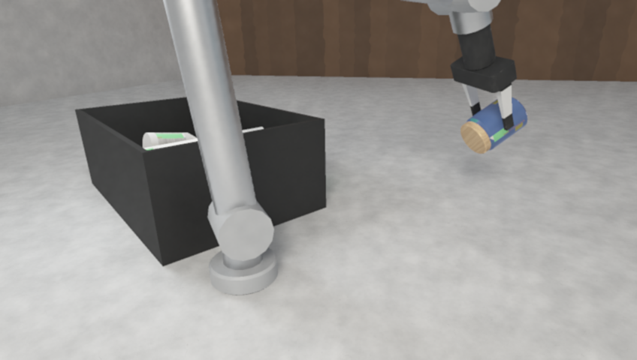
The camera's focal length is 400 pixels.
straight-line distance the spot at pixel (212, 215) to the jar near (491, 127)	56.4 cm
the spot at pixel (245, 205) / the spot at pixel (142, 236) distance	31.9 cm
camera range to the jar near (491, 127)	78.9 cm
